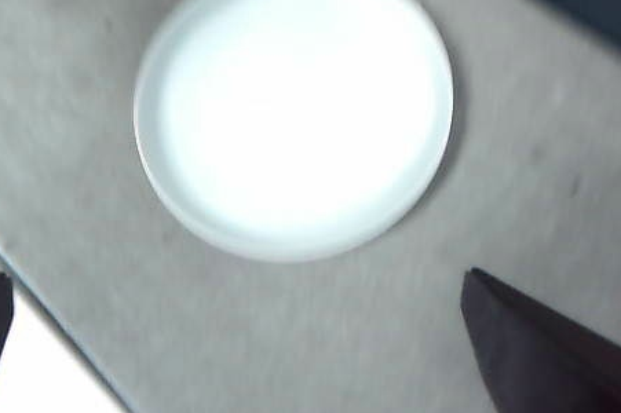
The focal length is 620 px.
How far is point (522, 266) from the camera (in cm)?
32.7
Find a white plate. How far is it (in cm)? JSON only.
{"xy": [296, 87], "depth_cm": 37.8}
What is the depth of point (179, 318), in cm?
35.7
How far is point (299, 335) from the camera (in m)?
0.341
